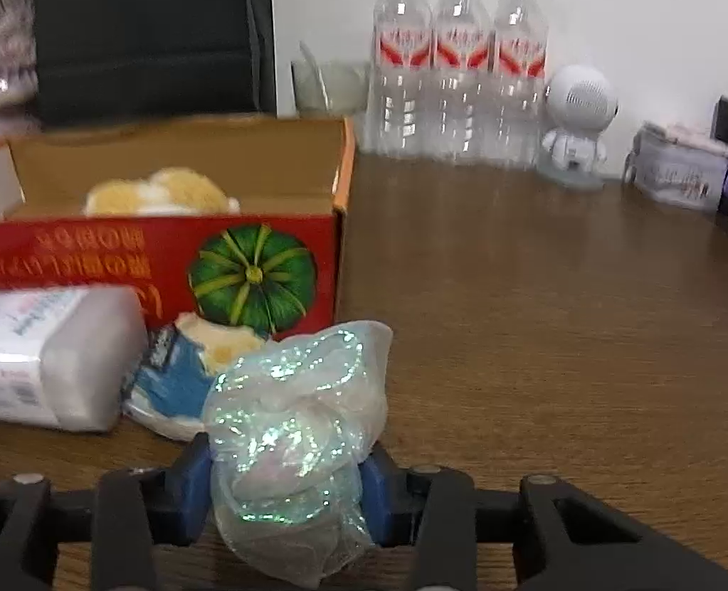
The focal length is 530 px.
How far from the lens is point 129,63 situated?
0.471m

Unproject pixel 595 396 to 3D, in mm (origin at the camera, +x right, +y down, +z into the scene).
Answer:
(114, 47, 238)

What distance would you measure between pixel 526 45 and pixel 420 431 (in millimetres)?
455

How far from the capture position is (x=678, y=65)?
536mm

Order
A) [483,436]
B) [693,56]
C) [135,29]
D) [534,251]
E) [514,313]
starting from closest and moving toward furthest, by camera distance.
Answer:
[483,436], [514,313], [534,251], [135,29], [693,56]

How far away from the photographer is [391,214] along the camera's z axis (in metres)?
0.428

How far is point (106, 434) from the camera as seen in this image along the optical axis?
0.641ft

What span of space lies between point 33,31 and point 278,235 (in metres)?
0.522

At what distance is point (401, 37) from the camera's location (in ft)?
1.655

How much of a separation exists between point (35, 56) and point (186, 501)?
582 mm

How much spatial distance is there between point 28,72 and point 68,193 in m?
0.209

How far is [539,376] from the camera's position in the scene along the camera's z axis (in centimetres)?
24.9

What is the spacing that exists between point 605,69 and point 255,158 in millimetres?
437

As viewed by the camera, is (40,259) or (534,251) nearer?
(40,259)

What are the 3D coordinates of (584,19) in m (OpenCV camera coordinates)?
(0.271, -0.323, 0.525)

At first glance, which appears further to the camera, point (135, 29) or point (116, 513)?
point (135, 29)

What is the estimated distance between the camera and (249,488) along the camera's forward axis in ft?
0.348

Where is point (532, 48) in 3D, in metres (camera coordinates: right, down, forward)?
(0.186, -0.260, 0.500)

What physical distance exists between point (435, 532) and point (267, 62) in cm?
54.4

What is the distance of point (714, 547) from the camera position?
0.158 meters

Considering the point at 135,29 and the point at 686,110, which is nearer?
the point at 135,29

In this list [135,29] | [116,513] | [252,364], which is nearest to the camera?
[116,513]

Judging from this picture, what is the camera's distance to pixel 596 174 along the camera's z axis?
0.565 metres
